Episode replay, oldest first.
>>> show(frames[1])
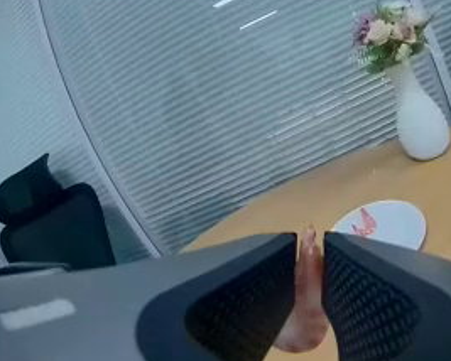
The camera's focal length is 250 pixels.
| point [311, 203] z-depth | 53.5 centimeters |
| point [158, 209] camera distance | 92.7 centimeters |
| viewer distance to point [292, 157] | 72.1 centimeters |
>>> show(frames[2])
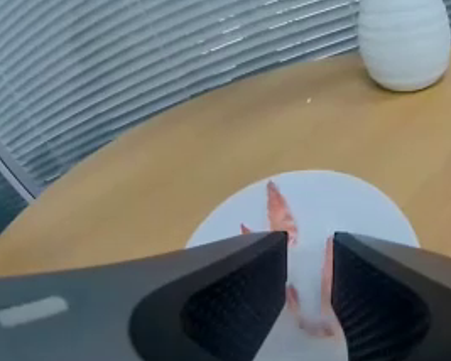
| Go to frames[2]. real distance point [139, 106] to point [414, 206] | 51.7 centimeters |
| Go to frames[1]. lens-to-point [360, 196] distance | 44.3 centimeters |
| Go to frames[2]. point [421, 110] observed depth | 18.4 centimeters |
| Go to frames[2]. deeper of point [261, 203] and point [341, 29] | point [341, 29] |
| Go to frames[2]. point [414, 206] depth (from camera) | 14.0 centimeters |
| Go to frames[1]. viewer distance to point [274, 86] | 65.5 centimeters |
